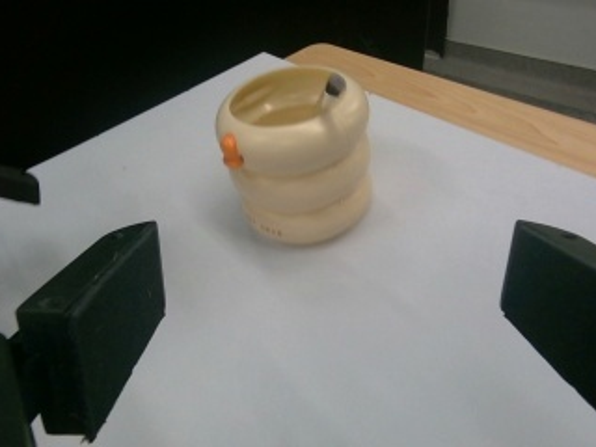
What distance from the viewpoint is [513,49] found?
1598 millimetres

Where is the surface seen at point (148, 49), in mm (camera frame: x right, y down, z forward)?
(-423, -492, 1133)

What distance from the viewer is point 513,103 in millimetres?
418

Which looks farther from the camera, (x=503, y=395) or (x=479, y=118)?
(x=479, y=118)

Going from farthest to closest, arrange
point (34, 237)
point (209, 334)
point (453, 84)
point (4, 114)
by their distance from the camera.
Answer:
1. point (4, 114)
2. point (453, 84)
3. point (34, 237)
4. point (209, 334)

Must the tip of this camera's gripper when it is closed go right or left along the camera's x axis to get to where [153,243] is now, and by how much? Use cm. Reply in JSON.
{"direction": "left", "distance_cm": 4.0}

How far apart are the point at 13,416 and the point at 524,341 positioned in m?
0.24

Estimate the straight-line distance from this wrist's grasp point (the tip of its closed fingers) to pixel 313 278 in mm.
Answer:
169

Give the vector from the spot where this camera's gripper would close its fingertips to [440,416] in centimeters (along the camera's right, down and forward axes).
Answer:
(6.5, 9.2, 9.3)

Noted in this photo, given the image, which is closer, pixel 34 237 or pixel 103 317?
pixel 103 317

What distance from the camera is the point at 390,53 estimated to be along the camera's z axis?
4.770ft

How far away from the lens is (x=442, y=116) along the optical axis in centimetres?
42.2

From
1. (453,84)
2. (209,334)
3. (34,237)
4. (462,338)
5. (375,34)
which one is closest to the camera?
(462,338)

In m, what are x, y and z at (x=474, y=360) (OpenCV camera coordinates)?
(0.096, 0.075, 0.222)

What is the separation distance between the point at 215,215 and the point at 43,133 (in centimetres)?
97.5

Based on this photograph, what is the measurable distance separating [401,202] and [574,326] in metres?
0.24

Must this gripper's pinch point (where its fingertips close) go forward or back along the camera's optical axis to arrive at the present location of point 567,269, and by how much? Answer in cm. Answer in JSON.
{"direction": "back", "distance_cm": 3.3}

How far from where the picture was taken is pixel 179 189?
373 mm

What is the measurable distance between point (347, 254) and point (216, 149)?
7.61 inches

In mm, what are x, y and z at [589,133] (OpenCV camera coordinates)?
(260, -81, 362)

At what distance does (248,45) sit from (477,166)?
1.19 meters

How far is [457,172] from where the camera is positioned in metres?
0.33

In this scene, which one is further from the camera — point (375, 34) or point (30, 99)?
point (375, 34)

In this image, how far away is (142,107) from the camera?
3.984ft

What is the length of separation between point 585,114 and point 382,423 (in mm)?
1606

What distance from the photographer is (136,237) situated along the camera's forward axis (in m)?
0.09

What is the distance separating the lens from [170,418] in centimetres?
22.9
